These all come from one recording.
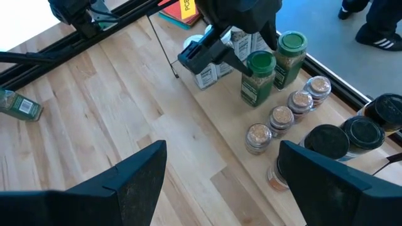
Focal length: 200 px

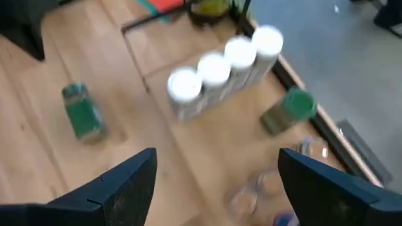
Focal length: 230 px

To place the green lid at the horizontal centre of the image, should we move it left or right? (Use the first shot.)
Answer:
left
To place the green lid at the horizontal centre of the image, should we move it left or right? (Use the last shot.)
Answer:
left
